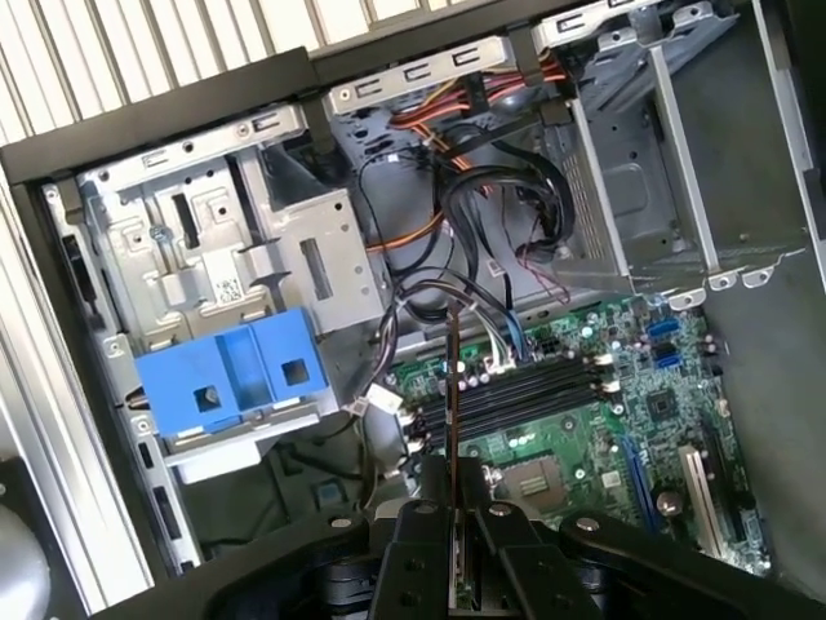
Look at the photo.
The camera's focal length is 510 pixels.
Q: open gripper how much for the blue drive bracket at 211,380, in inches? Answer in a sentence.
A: The blue drive bracket at 211,380 has a width of 1.5 in.
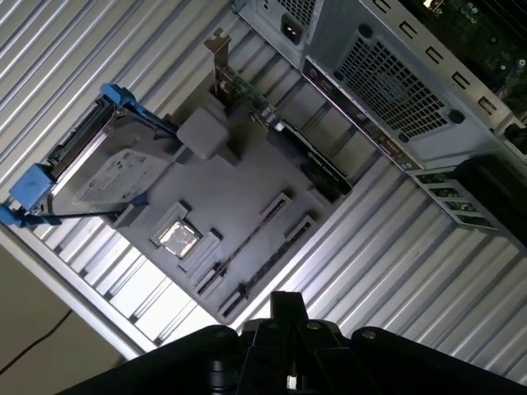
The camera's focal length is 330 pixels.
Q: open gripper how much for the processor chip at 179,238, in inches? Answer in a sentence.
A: The processor chip at 179,238 has a width of 1.3 in.
